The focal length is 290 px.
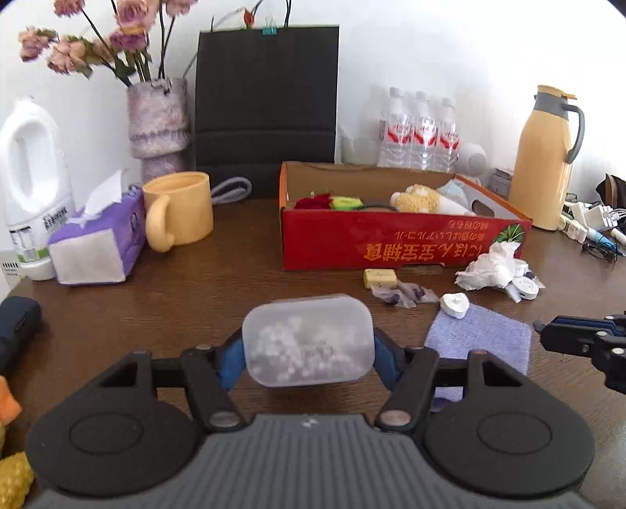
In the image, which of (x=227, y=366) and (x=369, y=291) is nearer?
(x=227, y=366)

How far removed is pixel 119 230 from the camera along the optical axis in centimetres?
26.7

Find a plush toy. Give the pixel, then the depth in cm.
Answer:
(417, 199), 39.1 cm

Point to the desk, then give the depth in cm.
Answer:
[196, 298], 26.9 cm

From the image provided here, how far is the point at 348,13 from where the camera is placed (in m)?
0.448

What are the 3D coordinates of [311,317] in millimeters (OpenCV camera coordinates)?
(0, 24, 126)

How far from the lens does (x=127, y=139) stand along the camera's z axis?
20.79 inches

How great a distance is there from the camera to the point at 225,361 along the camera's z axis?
0.340 ft

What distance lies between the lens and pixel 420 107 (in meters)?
0.536

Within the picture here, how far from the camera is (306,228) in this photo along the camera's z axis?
0.288 m

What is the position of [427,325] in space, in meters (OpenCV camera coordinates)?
(0.104, 0.057, 0.245)

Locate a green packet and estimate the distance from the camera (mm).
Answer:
[346, 203], 449 mm

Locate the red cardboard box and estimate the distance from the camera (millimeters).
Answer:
[391, 241], 305 millimeters

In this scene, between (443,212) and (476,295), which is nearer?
(476,295)

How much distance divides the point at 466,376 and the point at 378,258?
24.4cm

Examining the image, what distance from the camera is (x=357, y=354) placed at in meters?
0.122

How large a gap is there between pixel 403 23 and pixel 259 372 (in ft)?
2.306

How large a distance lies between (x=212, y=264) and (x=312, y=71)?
0.362 m

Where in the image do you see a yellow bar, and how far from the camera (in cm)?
(380,278), 28.9 cm

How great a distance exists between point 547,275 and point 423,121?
398 millimetres

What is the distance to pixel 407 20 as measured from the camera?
45.5 centimetres
